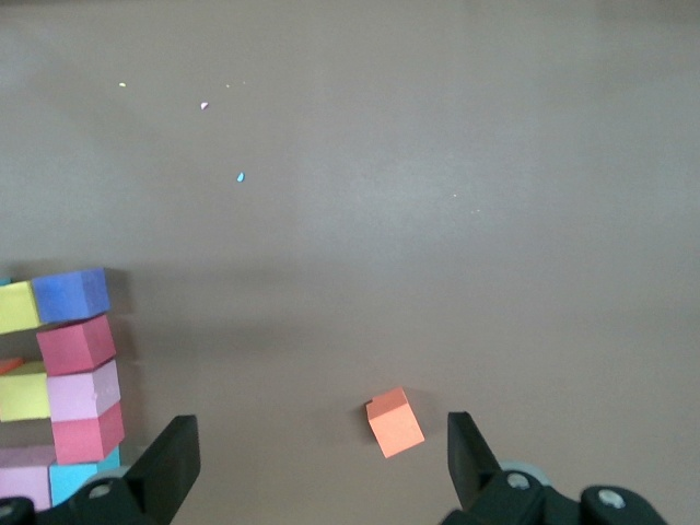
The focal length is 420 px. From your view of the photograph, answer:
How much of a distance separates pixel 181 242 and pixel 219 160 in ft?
0.42

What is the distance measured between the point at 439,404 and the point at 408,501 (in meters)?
0.16

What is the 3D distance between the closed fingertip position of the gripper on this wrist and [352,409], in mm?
493

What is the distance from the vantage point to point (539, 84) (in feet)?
1.97

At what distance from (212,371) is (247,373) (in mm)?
51

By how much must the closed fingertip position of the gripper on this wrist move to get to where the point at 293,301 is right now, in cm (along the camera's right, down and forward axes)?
(-7.4, -0.6, 44.8)

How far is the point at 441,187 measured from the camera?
60.6 cm

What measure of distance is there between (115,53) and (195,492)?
640 mm

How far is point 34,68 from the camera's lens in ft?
1.86

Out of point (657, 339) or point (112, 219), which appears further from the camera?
point (657, 339)

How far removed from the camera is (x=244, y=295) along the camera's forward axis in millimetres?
608

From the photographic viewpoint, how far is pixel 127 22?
567 millimetres

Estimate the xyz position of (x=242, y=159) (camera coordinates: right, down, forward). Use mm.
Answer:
(-154, -147, 591)

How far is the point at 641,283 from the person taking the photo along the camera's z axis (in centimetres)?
63.3

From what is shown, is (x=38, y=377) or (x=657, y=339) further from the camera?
(x=657, y=339)

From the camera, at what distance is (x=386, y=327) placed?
0.62 metres

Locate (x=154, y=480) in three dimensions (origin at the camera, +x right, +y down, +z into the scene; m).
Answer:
(-0.054, 0.059, 0.115)

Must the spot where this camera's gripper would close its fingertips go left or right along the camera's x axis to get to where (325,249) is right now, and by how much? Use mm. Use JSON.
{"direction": "left", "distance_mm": 28}

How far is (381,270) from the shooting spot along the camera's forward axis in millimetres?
614

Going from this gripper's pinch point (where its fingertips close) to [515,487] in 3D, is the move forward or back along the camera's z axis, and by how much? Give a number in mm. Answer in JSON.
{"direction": "back", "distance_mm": 63}

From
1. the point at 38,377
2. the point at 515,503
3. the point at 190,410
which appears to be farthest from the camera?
the point at 190,410

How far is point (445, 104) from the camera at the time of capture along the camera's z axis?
0.60 metres

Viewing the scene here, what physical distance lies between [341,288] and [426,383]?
19.1 centimetres

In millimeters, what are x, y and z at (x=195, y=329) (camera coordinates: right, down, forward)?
(-227, 95, 609)

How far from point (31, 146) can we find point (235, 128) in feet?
0.92

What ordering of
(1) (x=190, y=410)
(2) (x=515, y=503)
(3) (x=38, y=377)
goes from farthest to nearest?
(1) (x=190, y=410)
(3) (x=38, y=377)
(2) (x=515, y=503)

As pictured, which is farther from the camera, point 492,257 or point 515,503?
point 492,257
